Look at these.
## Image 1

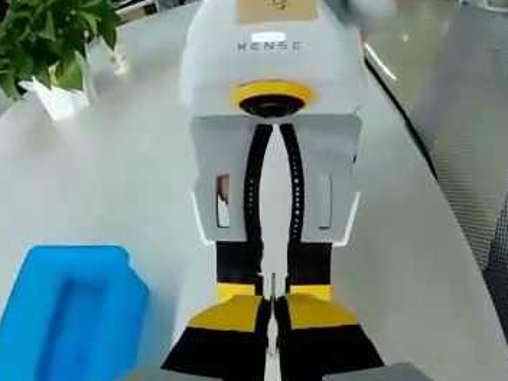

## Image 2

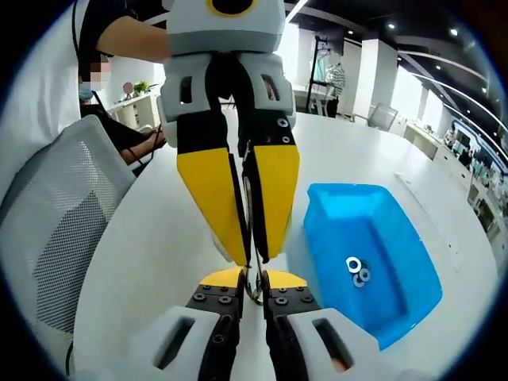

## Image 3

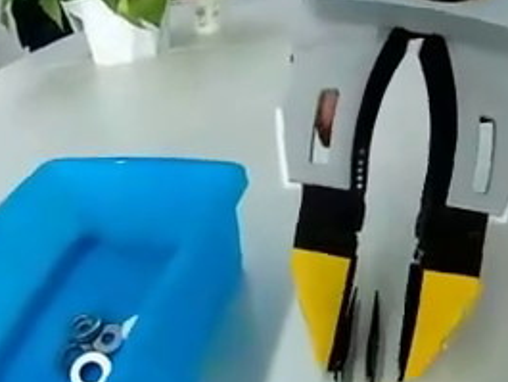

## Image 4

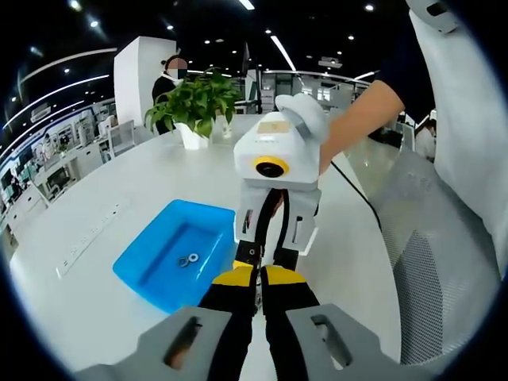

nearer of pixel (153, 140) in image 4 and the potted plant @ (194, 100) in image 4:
potted plant @ (194, 100) in image 4
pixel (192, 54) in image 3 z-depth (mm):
598
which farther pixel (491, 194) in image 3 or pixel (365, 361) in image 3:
pixel (365, 361) in image 3
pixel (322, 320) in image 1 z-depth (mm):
89
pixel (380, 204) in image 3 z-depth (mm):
234
